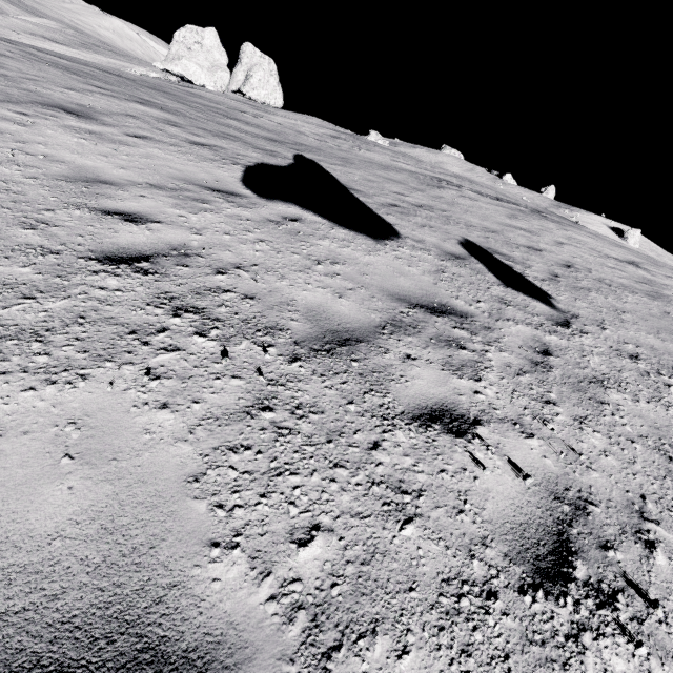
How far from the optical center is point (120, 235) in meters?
3.58

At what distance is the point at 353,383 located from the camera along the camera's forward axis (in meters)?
2.75

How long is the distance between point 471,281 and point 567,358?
1879mm

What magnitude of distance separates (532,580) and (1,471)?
2769mm

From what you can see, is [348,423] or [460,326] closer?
[348,423]

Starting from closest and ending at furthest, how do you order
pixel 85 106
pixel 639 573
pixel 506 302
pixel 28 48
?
pixel 639 573
pixel 506 302
pixel 85 106
pixel 28 48

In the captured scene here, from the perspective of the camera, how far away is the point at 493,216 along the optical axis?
11.5m

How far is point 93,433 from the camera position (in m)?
1.84

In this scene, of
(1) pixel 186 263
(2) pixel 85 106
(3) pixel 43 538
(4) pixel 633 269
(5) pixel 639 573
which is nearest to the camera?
(3) pixel 43 538

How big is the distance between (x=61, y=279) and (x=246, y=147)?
25.8 ft

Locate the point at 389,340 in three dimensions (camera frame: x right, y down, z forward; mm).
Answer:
(540, 37, 3422)

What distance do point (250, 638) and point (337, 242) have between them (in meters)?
4.72

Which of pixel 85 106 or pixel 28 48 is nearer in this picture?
pixel 85 106

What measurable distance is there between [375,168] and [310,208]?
27.1ft

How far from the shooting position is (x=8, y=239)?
9.82ft

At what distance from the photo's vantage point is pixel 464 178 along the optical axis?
63.7ft

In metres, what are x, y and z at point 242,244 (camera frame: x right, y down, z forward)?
(-1.18, -1.16, 4.23)

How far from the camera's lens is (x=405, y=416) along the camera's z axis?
8.56ft

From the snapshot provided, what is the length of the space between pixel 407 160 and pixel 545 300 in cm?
1542

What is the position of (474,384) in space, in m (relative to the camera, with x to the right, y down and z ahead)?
(1.32, 0.46, 3.22)

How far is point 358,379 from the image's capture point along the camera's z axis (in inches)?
111

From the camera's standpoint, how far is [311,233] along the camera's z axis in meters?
5.20

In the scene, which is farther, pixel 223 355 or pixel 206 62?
pixel 206 62
